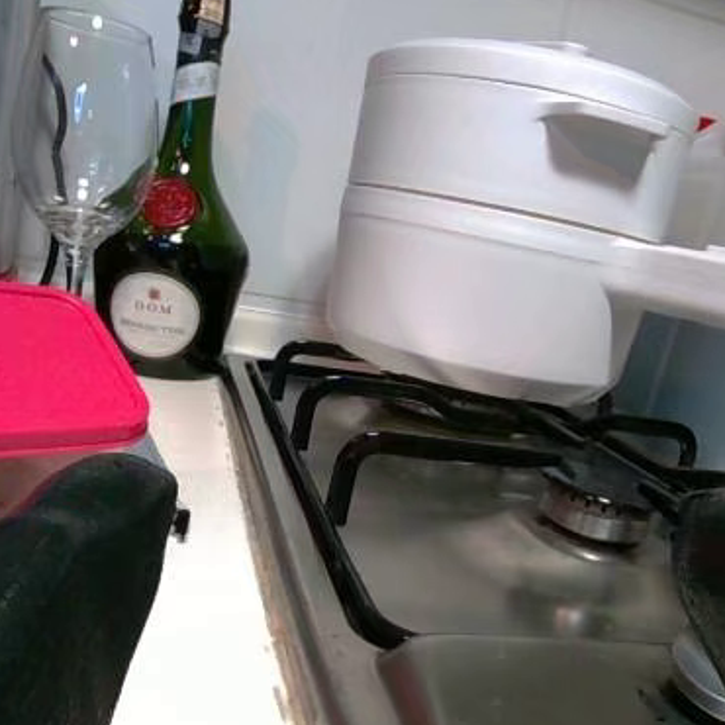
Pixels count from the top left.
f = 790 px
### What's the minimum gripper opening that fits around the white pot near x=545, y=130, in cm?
That'd be about 7.9 cm.

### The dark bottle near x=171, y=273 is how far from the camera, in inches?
I'd say 19.2 in.

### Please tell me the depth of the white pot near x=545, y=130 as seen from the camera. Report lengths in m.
The depth is 0.380 m.

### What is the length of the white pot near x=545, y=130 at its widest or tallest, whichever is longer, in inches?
I make the white pot near x=545, y=130 about 6.8 in.

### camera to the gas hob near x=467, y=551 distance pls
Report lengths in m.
That's 0.300 m.

